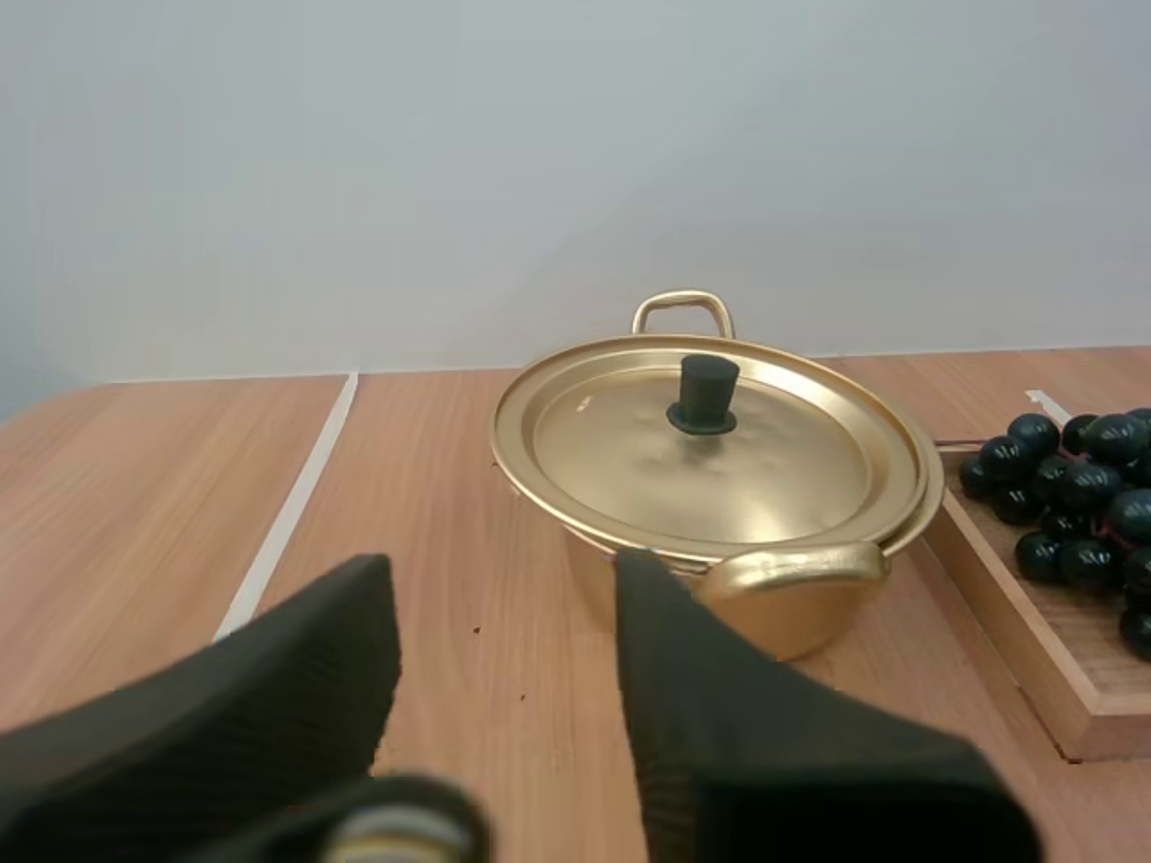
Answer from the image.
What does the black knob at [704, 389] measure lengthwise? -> 3.2 cm
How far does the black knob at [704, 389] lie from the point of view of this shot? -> 26.7 cm
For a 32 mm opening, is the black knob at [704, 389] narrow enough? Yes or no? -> Yes
